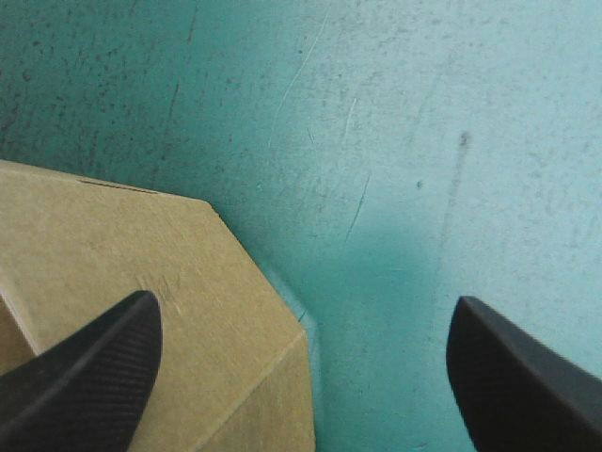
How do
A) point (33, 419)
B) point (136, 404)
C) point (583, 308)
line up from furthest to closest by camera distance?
point (583, 308)
point (136, 404)
point (33, 419)

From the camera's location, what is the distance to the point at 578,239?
0.895 feet

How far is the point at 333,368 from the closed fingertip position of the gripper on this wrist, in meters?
0.187

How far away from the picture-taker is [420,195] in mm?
289

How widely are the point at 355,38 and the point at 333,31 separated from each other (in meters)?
0.015

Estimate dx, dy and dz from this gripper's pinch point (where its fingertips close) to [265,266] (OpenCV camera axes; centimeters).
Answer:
(-2.4, 0.8, 18.2)

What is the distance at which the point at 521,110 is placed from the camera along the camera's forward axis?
11.07 inches

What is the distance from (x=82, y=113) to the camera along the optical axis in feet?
1.087

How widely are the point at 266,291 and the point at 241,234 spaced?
0.051 metres

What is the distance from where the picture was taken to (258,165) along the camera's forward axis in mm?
308

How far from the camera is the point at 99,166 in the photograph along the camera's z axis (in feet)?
1.074

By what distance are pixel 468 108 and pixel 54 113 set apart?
28.4 cm

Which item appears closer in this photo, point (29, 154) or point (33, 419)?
point (33, 419)

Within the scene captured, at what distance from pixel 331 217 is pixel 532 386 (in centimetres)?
21.7

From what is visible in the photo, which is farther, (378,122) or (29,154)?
(29,154)

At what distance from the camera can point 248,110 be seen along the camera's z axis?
1.018ft

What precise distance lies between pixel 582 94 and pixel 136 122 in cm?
28.3

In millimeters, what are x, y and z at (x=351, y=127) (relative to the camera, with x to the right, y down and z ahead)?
(33, -49, 298)

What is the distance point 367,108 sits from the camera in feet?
0.972

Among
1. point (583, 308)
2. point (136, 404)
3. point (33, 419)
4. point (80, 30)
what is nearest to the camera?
point (33, 419)

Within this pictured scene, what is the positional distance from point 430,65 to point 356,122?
0.057 metres

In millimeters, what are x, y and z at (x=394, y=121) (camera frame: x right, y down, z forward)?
(60, -52, 293)

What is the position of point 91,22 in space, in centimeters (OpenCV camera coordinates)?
(-14.8, -12.9, 33.3)

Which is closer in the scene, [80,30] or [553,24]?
[553,24]

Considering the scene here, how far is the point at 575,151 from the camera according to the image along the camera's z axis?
0.903ft

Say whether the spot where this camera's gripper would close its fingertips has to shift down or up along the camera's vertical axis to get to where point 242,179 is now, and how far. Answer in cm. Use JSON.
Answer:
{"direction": "up", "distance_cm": 4.9}

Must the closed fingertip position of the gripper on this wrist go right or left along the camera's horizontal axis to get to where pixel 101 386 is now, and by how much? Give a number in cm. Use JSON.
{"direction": "left", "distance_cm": 3.9}
